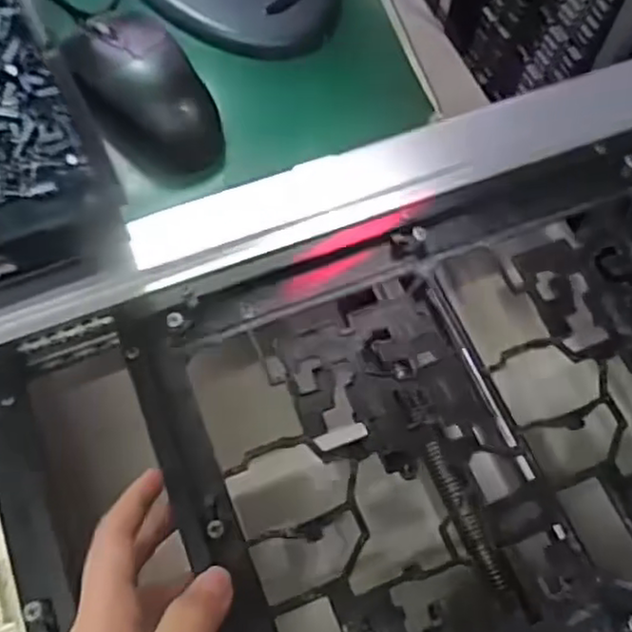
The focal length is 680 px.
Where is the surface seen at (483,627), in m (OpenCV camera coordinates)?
(0.075, 0.140, 0.295)

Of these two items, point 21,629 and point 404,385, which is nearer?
point 21,629

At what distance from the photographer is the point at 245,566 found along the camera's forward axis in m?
0.306

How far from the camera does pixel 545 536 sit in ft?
1.025

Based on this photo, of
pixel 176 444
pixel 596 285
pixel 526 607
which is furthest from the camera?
pixel 596 285

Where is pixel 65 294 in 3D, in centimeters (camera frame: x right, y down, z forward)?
(-13.3, -1.1, 37.1)

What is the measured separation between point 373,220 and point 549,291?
0.352 ft

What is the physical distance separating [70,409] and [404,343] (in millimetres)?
229

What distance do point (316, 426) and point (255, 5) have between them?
0.891 ft

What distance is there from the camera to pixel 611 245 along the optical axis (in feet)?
1.278

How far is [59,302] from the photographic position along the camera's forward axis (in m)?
0.371

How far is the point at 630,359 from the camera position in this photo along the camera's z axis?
35.6 centimetres

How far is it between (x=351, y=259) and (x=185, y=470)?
147mm

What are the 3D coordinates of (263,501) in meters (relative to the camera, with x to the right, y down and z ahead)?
(-0.033, 0.119, 0.431)

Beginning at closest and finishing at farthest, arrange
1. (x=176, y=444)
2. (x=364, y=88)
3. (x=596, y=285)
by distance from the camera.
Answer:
(x=176, y=444), (x=596, y=285), (x=364, y=88)

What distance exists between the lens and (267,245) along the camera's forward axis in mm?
388

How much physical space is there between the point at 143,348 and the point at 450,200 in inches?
7.44

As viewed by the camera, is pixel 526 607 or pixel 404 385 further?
pixel 404 385

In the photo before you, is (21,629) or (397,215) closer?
(21,629)

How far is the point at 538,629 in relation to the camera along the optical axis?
0.294 m

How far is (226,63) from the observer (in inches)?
18.07

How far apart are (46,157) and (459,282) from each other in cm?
28.7

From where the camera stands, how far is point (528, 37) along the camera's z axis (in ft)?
2.682
